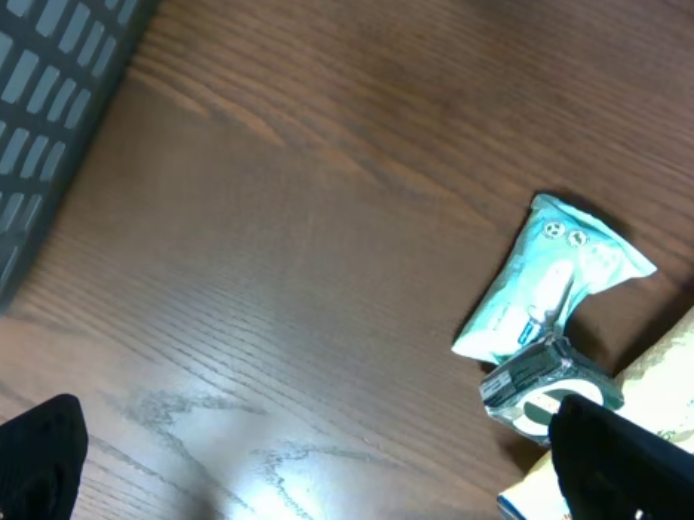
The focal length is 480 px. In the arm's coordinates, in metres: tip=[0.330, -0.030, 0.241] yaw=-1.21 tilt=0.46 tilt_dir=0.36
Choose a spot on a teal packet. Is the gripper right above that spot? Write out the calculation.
Teal packet: at (571, 260)
Going straight down, the gripper lands at: (311, 304)
Error right in the image ≈ 0.168 m
Error up in the image ≈ 0.034 m
Image right, in the arm's axes = (cos(yaw), sin(yaw)) = (cos(-1.21), sin(-1.21)) = (0.353, -0.936)
Image up, in the arm's axes = (-sin(yaw), cos(yaw)) = (0.936, 0.353)
Move = error right × image right + error up × image up = 0.168 × (0.353, -0.936) + 0.034 × (0.936, 0.353) = (0.091, -0.145) m
Goal = tip + move = (0.330, -0.030) + (0.091, -0.145) = (0.421, -0.175) m
Distance to move = √(0.091² + (-0.145)²) = 0.171 m
Lined up (within 0.02 m)? 0.171 ≥ 0.02, so no
